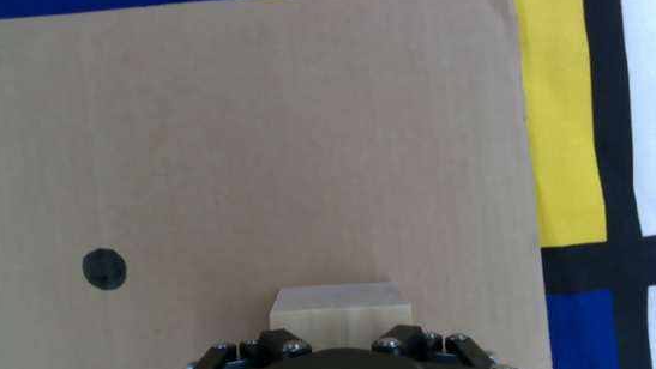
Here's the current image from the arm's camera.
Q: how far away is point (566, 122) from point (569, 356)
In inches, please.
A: 5.0 inches
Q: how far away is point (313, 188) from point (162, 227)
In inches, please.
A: 3.2 inches
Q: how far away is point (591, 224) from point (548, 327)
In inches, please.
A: 2.4 inches
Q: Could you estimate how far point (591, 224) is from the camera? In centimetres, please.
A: 29.1 centimetres
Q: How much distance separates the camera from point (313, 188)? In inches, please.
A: 11.2 inches
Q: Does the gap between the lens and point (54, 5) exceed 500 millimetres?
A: No
